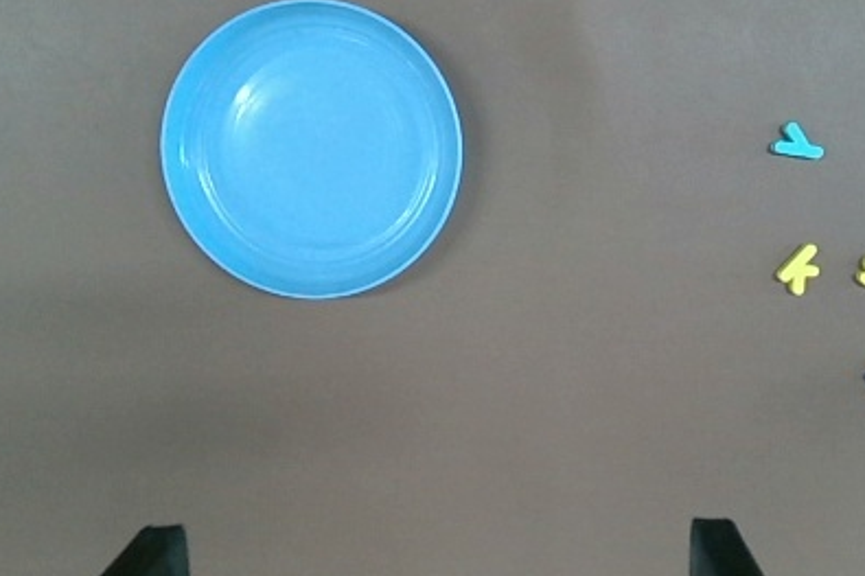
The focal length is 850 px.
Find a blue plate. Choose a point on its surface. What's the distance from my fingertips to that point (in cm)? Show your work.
Where the fingertips would meet: pixel (444, 538), depth ≈ 16.4 cm
Blue plate: pixel (312, 130), depth ≈ 57.7 cm
Forward = object depth − fingertip depth = 57.7 − 16.4 = 41.3 cm
Right of the fingertips ≈ -11.5 cm
Down from the fingertips ≈ -12.1 cm
Total distance = √(forward² + right² + down²) = √(41.3² + (-11.5)² + (-12.1)²) = 44.5 cm
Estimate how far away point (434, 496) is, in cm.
61.5
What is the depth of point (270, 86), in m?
0.572
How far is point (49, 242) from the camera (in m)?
0.586
